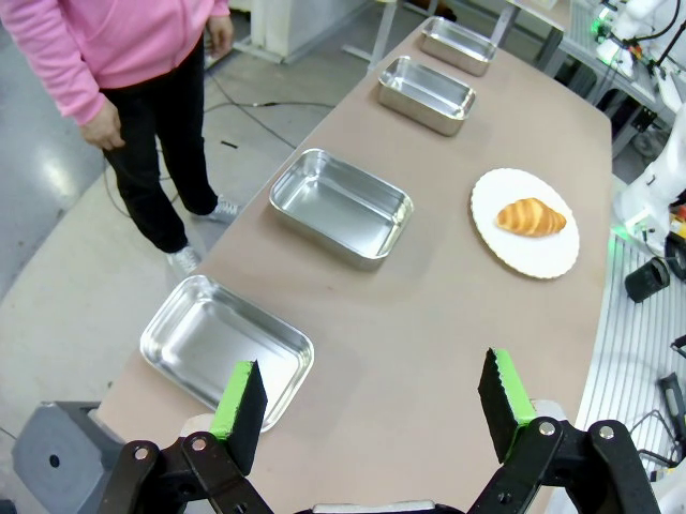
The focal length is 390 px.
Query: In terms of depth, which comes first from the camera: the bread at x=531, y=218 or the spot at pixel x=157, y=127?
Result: the bread at x=531, y=218
